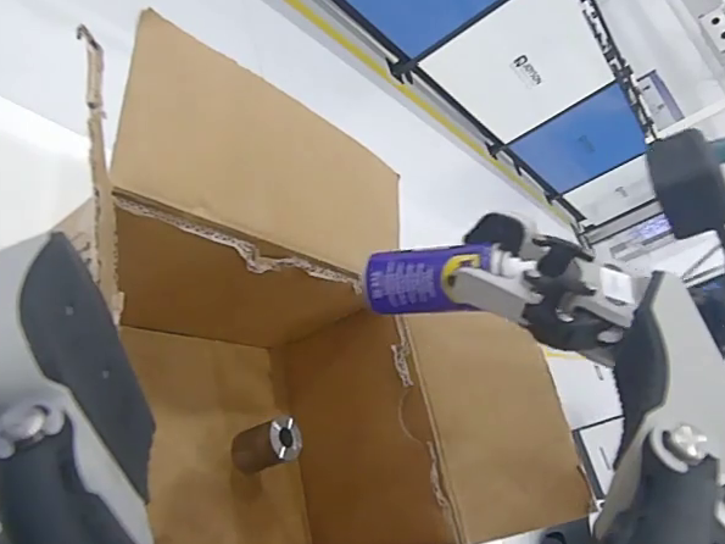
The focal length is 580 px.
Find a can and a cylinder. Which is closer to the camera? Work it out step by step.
Can: at (413, 281), depth: about 39.9 cm
Cylinder: at (269, 447), depth: about 48.3 cm
Depths: 39.9 < 48.3
Answer: can
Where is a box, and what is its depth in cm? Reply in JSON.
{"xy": [207, 338], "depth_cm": 54.2}
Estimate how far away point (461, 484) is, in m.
0.480
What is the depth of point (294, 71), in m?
2.385
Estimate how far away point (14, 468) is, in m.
0.074
